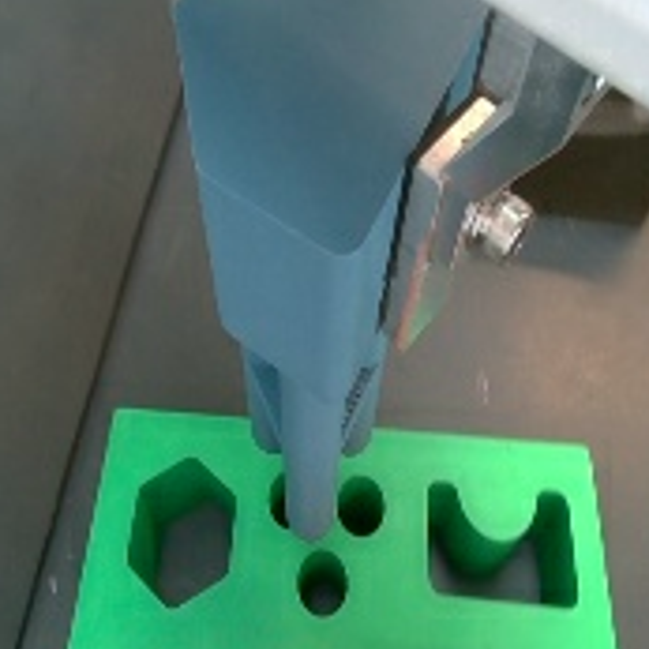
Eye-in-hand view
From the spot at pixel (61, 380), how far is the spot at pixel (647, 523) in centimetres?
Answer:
Approximately 32.6 centimeters
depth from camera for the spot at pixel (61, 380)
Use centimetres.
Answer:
Approximately 33.2 centimeters
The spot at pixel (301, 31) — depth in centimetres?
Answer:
Approximately 13.8 centimeters
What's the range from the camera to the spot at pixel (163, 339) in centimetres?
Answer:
Approximately 36.5 centimeters
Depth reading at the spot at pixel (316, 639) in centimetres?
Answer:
Approximately 25.0 centimeters
